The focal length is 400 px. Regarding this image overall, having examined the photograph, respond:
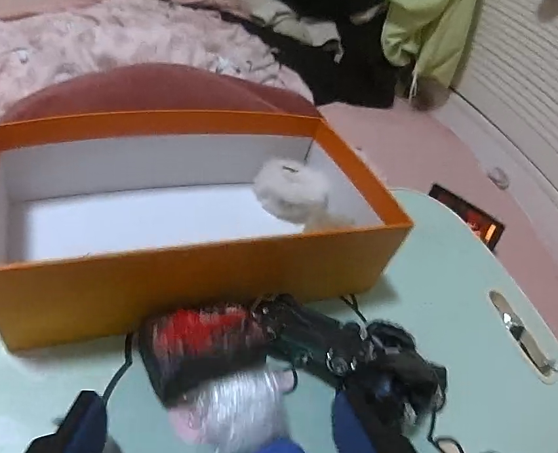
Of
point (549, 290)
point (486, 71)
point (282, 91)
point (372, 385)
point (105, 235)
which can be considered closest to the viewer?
point (372, 385)

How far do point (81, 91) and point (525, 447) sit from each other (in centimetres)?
43.6

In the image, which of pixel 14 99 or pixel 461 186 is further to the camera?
pixel 461 186

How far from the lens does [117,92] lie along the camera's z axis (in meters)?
0.304

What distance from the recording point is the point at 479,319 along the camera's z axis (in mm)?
292

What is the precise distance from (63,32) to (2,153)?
0.686 meters

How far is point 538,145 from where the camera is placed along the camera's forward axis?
2.751ft

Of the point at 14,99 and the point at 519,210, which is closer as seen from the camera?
the point at 14,99

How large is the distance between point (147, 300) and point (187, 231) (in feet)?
0.284

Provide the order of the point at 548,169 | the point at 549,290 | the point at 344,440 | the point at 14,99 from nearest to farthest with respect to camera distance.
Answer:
1. the point at 344,440
2. the point at 14,99
3. the point at 549,290
4. the point at 548,169

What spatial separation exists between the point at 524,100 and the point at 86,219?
3.348 ft

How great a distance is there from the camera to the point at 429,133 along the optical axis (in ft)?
3.267

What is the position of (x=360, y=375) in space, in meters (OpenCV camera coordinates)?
(0.040, 0.068, 0.178)

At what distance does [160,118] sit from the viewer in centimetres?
25.5

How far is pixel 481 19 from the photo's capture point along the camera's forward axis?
90.5 centimetres

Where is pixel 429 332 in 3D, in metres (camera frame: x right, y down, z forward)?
(0.108, 0.070, 0.265)

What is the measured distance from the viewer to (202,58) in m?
0.548

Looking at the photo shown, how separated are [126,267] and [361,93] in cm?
97.2

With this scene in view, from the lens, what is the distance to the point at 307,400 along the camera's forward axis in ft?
0.652

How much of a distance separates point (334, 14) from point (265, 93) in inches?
38.17

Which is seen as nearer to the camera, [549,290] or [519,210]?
[549,290]

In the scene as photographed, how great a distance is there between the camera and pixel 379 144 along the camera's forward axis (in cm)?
82.9

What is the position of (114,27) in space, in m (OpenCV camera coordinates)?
(-0.230, -0.309, 0.520)
